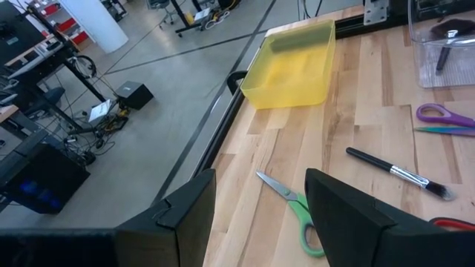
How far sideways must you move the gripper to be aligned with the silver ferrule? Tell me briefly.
Around 21.5 cm to the right.

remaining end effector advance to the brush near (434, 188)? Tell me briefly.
Approximately 16.5 cm.

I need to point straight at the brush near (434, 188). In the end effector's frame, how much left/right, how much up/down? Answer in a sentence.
To center the brush near (434, 188) on the tool axis, the gripper moves 23.6 cm to the right and 11.0 cm down.

